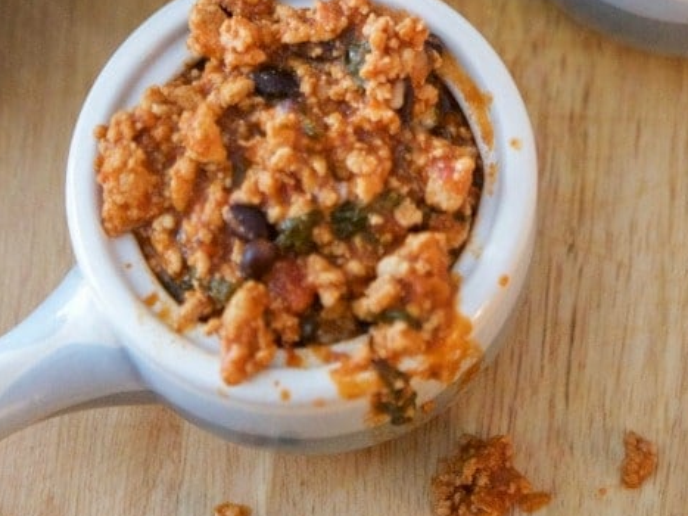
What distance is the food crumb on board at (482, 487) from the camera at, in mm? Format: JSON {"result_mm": 565}
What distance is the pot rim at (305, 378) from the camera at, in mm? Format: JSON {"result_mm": 515}
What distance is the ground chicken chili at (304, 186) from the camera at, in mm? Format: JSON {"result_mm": 528}
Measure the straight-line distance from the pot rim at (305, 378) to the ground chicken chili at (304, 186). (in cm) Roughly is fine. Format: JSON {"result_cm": 4}
